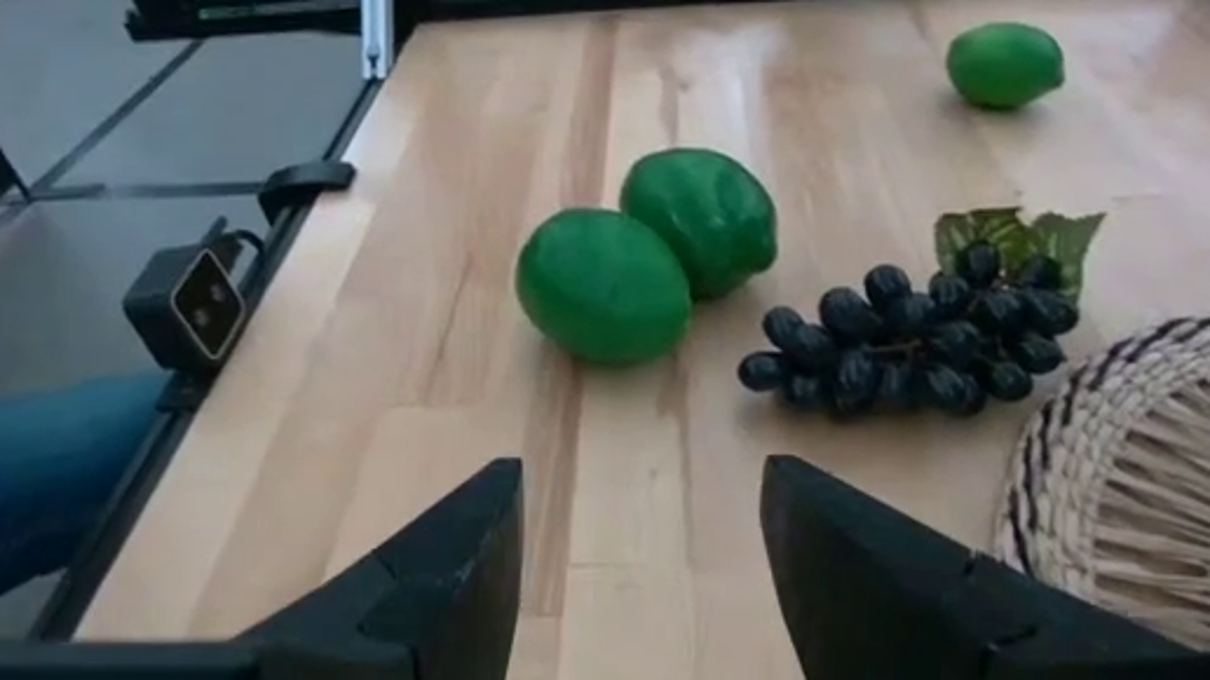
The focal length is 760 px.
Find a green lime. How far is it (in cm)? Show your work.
Pixel: (599, 277)
Edge pixels: (531, 234), (678, 339)
Apparent size = sqrt((678 - 531)^2 + (339 - 234)^2) = 181 px
Real size: about 7.9 cm
Distance from the camera = focal length * real size / apparent size = 760 * 7.9 / 181 = 33.2 cm
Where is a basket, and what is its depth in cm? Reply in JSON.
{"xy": [1157, 517], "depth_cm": 26.8}
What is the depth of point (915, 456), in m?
0.302
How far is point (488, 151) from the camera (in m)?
0.506
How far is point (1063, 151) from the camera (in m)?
0.443
